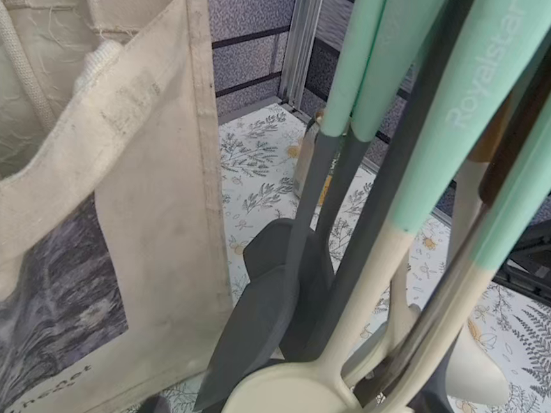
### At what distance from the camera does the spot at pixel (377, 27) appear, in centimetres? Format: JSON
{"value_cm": 14}

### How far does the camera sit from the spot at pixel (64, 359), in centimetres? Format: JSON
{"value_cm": 30}

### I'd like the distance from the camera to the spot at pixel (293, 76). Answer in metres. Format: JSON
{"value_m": 0.80}

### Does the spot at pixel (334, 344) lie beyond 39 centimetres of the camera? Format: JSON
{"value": false}

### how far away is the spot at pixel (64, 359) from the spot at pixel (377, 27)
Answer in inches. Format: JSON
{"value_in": 11}

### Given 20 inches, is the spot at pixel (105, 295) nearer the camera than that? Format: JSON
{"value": true}

